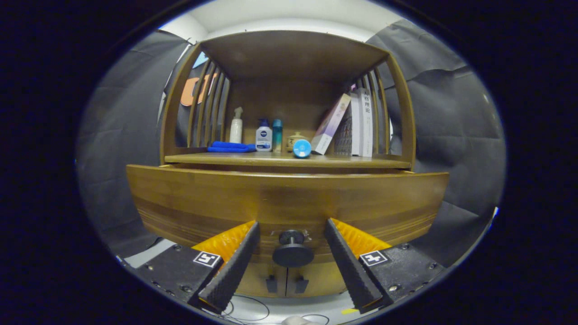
Question: Could you estimate how far pixel <298, 110> is from the camera in inches? Leave out the unit.
Answer: 21.8

Question: Could you estimate how far pixel <346, 67> is from the camera in inches? Leave out the unit.
Answer: 15.0

Question: Could you estimate how far pixel <386, 170> is from the camera in inches? Leave out the unit.
Answer: 9.8

Question: Could you estimate how far pixel <393, 205> is from the camera in inches? Leave out the unit.
Answer: 5.8

Question: Could you estimate how far pixel <211, 258> is from the camera in inches? Leave out the unit.
Answer: 2.3

